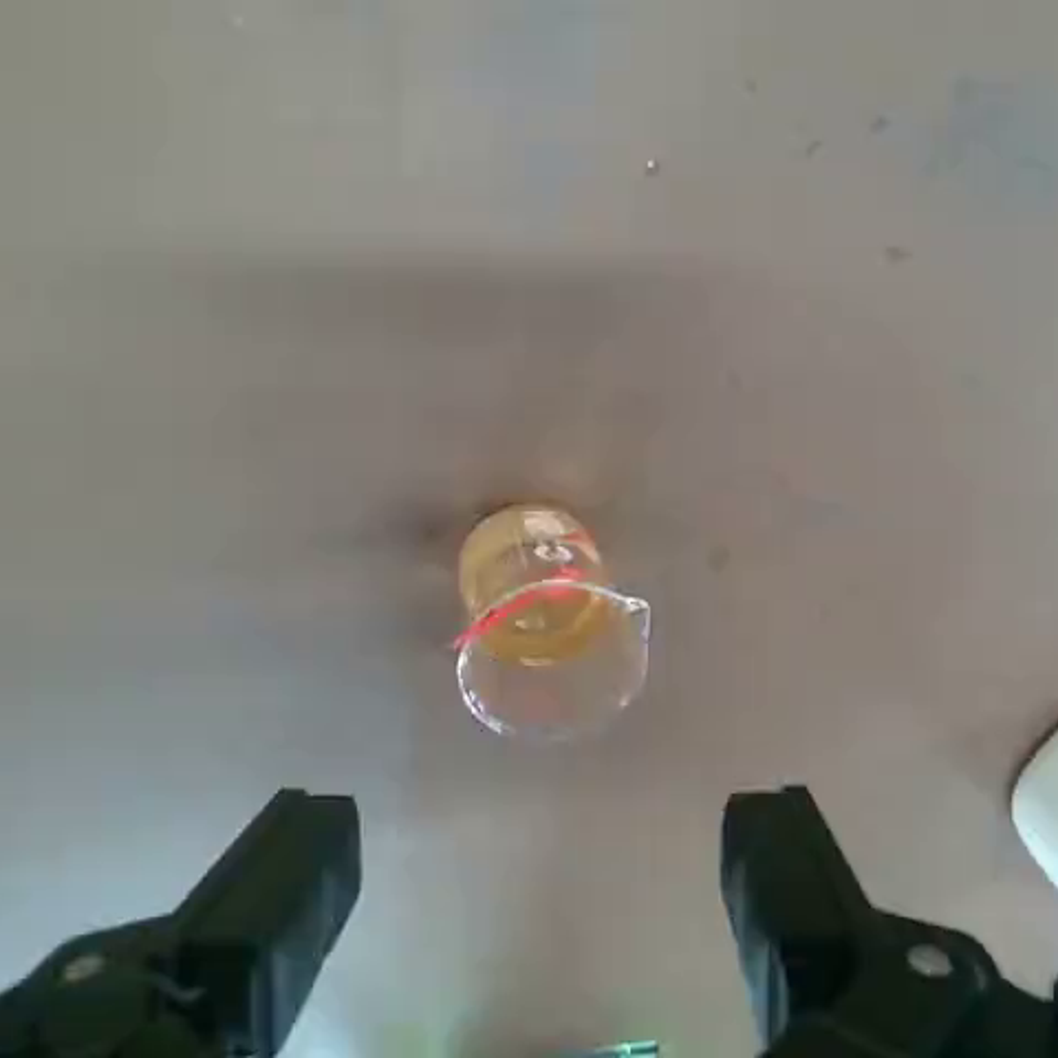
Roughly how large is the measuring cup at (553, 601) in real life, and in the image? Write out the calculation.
True size ≈ 10.7 cm
Endpoints: (546, 739), (558, 510)
Size in the image = sqrt((558 - 546)^2 + (739 - 510)^2) = 229 px
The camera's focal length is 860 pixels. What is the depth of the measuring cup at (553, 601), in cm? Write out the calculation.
Depth = focal length * true size / size in the image = 860 * 10.7 / 229 = 40.2 cm
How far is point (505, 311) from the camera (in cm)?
37.9
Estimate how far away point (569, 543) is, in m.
0.383
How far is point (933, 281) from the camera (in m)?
0.407
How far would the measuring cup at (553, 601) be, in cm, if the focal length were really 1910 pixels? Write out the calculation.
Depth = focal length * true size / size in the image = 1910 * 10.7 / 229 = 89.2 cm
